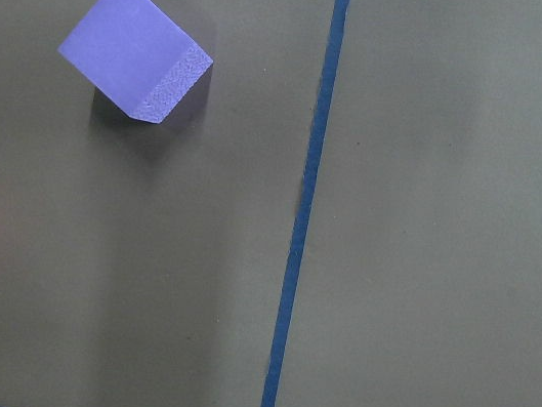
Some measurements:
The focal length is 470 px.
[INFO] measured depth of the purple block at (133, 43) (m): 0.28
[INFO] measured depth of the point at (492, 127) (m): 0.33
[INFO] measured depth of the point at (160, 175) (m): 0.35
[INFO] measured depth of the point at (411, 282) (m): 0.34
